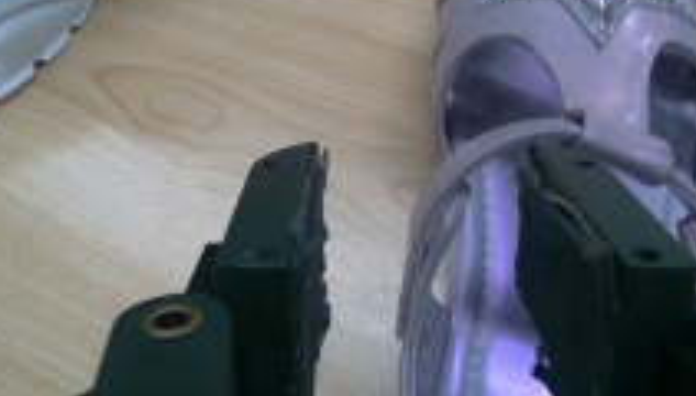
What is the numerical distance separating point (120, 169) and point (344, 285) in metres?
0.072

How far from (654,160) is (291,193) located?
6.9 centimetres

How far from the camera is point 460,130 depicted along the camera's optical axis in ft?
0.562

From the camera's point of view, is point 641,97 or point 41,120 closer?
point 641,97

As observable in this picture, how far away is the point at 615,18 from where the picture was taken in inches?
5.87

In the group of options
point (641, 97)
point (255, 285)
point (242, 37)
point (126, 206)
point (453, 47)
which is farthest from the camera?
point (242, 37)

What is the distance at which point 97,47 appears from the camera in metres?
0.222

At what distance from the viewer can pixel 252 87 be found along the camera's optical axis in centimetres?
21.0

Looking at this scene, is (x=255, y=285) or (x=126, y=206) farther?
(x=126, y=206)

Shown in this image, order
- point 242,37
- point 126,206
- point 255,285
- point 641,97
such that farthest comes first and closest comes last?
point 242,37, point 126,206, point 641,97, point 255,285

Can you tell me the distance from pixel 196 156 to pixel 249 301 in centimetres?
13.0

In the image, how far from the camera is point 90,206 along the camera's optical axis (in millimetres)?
196

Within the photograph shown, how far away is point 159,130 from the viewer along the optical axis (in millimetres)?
205

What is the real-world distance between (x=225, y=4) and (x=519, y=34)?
0.109 metres

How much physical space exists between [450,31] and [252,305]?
11.2cm

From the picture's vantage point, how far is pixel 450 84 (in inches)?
6.55

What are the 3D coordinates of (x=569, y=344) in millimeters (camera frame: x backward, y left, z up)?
(-84, -26, -17)

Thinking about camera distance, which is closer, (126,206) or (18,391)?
(18,391)

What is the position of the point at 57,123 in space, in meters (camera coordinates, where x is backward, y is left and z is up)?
(-0.210, 0.085, 0.022)

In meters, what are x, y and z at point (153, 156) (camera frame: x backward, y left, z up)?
(-0.202, 0.054, 0.012)

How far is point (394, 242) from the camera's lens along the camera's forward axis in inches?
7.24

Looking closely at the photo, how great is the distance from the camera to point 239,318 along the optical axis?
7.7cm
